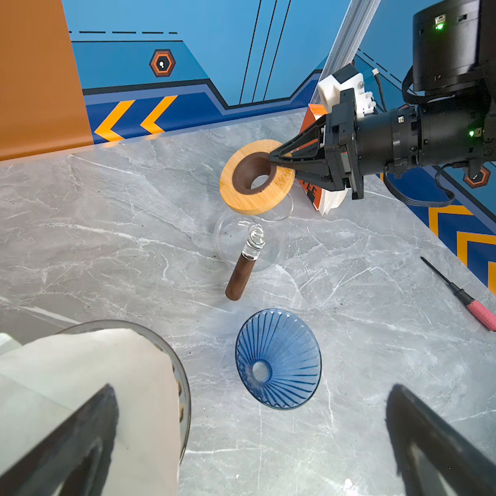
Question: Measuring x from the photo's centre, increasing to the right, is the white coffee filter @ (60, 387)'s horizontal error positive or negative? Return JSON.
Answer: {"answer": "negative"}

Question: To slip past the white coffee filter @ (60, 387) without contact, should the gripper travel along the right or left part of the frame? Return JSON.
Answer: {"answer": "right"}

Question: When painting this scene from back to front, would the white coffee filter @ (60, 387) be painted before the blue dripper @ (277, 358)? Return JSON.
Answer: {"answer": "no"}

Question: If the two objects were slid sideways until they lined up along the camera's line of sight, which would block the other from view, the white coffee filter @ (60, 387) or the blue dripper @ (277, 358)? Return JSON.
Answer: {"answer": "the white coffee filter"}

